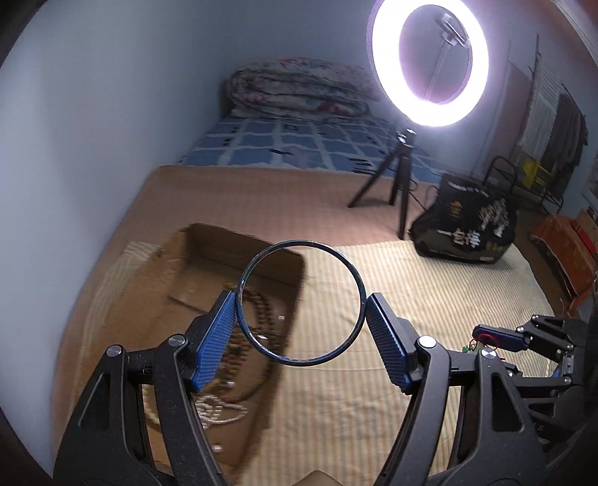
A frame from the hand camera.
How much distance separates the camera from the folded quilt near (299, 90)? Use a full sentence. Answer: The range from the camera to the folded quilt near (299, 90) is 92.9 cm.
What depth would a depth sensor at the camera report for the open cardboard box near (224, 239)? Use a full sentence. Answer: The range from the camera to the open cardboard box near (224, 239) is 28.3 cm.
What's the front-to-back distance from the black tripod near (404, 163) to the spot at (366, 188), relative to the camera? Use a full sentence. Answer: The offset in depth of the spot at (366, 188) relative to the black tripod near (404, 163) is 7.7 cm.
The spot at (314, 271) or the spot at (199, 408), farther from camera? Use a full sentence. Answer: Of the two, the spot at (314, 271) and the spot at (199, 408), the farther is the spot at (314, 271).
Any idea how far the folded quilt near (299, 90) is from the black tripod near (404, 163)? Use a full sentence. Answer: In the real scene, the folded quilt near (299, 90) and the black tripod near (404, 163) are separated by 80.9 cm, point to point.
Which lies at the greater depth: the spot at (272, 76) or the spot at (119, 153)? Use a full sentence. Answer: Comparing the spot at (119, 153) and the spot at (272, 76), the more distant object is the spot at (272, 76).
